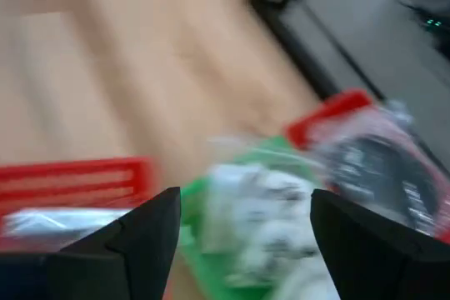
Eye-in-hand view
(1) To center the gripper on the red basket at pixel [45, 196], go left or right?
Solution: Left.
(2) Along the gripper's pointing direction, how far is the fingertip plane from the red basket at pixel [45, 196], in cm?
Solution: 6.2 centimetres or so.
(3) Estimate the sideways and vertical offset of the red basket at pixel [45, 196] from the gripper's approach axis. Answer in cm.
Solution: The gripper should go 12.8 centimetres left and 3.5 centimetres down.
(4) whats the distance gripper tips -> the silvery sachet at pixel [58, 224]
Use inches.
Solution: Approximately 6.0 inches.
